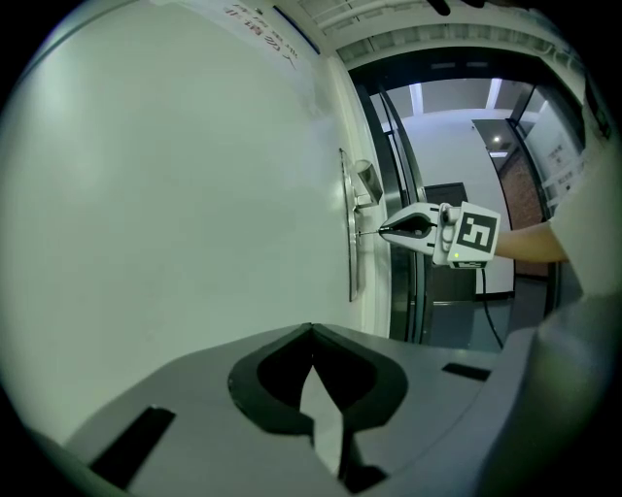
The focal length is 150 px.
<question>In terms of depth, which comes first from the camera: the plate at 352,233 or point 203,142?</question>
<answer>Out of the plate at 352,233 and point 203,142, closest to the camera is point 203,142.</answer>
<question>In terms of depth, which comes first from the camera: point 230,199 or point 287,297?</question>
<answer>Out of point 230,199 and point 287,297, closest to the camera is point 230,199.</answer>
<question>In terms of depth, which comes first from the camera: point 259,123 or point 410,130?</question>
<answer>Out of point 259,123 and point 410,130, closest to the camera is point 259,123.</answer>
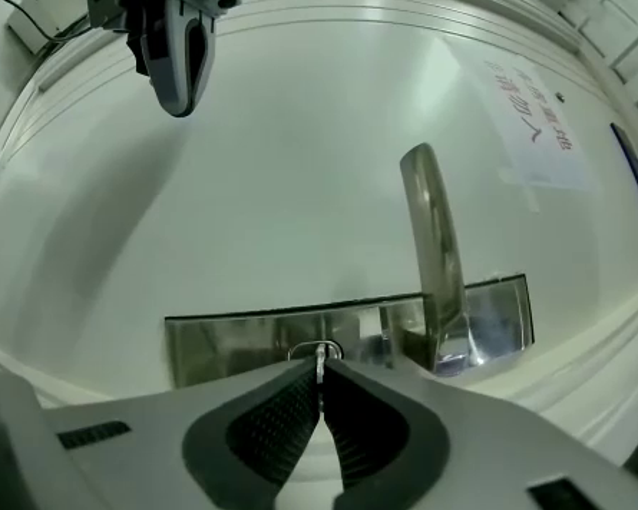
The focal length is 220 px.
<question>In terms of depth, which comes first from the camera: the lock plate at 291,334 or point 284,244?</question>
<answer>Out of the lock plate at 291,334 and point 284,244, closest to the camera is the lock plate at 291,334.</answer>
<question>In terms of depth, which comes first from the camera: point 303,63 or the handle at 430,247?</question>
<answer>Out of point 303,63 and the handle at 430,247, closest to the camera is the handle at 430,247.</answer>
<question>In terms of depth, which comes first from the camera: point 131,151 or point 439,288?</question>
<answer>Out of point 131,151 and point 439,288, closest to the camera is point 439,288.</answer>
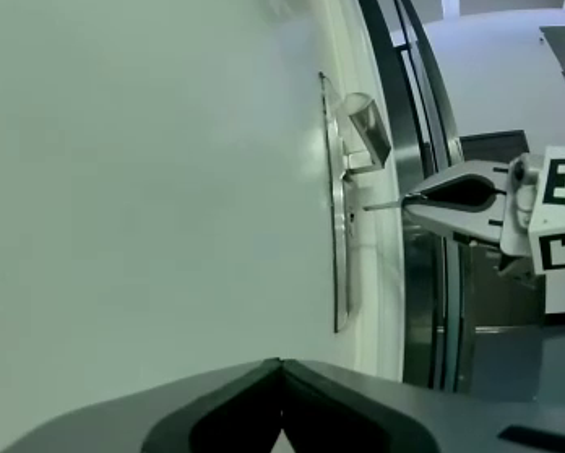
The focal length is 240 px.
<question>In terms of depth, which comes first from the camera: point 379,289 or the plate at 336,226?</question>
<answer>Out of point 379,289 and the plate at 336,226, closest to the camera is the plate at 336,226.</answer>
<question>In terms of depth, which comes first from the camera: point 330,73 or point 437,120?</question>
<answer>Out of point 330,73 and point 437,120, closest to the camera is point 330,73.</answer>
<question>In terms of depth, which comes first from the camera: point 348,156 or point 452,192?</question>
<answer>Out of point 348,156 and point 452,192, closest to the camera is point 452,192.</answer>
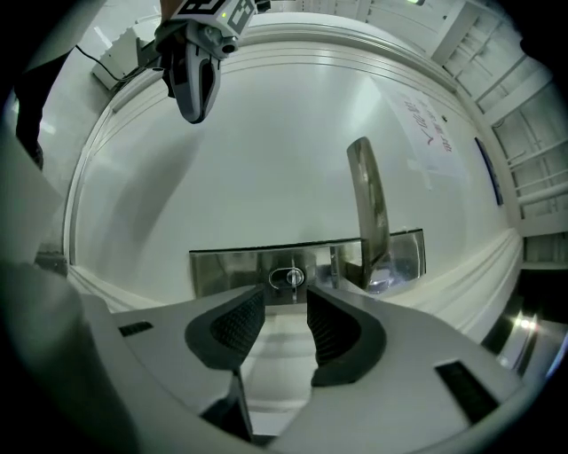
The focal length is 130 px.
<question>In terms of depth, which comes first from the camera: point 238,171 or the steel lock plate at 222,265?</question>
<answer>Out of point 238,171 and the steel lock plate at 222,265, closest to the camera is the steel lock plate at 222,265.</answer>
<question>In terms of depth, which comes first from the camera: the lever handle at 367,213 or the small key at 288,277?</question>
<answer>Out of the lever handle at 367,213 and the small key at 288,277, closest to the camera is the lever handle.</answer>
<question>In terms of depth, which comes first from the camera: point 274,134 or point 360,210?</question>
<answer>Out of point 274,134 and point 360,210, closest to the camera is point 360,210.</answer>
